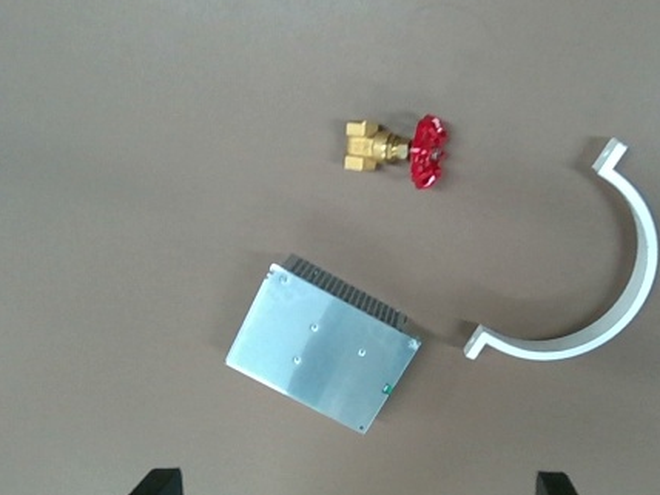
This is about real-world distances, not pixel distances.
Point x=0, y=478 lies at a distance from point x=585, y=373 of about 57cm.
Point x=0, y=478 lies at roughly 62cm from the camera.
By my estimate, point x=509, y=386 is 49cm from the camera.
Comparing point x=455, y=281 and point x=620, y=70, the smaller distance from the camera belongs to point x=620, y=70.
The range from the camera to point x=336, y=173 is 47cm.
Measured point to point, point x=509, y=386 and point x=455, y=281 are 11cm apart.
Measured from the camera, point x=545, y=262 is 46cm away.
